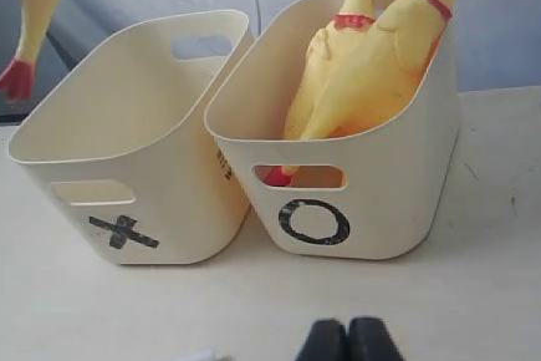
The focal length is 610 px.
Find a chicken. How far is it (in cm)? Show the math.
Position in the image: (372, 85)
Edge pixels: (377, 20), (429, 60)
Apparent size = √((429 - 377)² + (60 - 20)²) = 66 px
Actual size ≈ 5.1 cm
Depth = focal length · actual size / apparent size = 610 · 5.1 / 66 = 47.1 cm
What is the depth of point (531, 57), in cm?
77.0
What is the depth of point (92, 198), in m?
0.546
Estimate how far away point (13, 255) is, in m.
0.675
